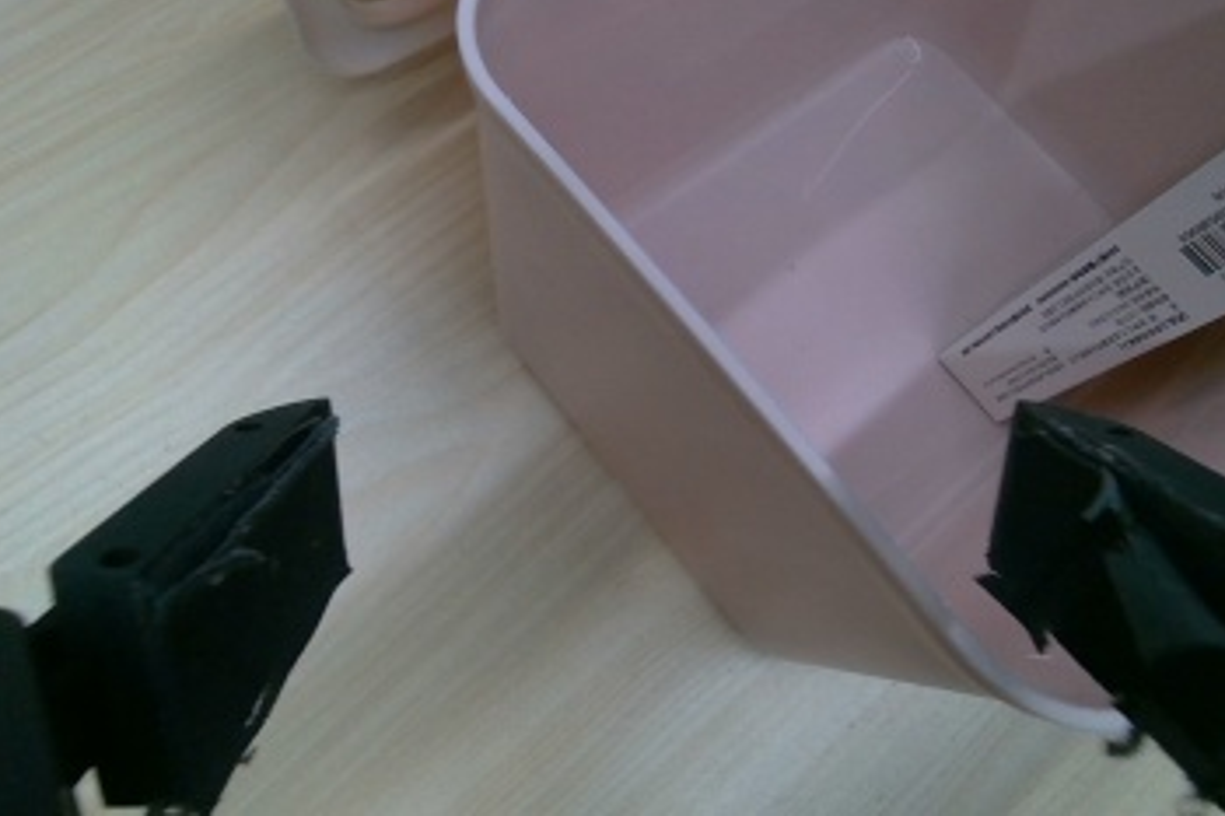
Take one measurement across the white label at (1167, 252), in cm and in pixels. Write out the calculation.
Real size: about 3.0 cm
Edge pixels: (1138, 211), (1213, 317)
Size in the image = sqrt((1213 - 1138)^2 + (317 - 211)^2) = 130 px
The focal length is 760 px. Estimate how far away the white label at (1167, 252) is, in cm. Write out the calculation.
Distance = focal length * real size / size in the image = 760 * 3.0 / 130 = 17.5 cm
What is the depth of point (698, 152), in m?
0.269
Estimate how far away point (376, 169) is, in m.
0.258
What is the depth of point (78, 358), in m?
0.229
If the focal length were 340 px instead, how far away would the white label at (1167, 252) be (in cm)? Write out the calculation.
Distance = focal length * real size / size in the image = 340 * 3.0 / 130 = 7.8 cm
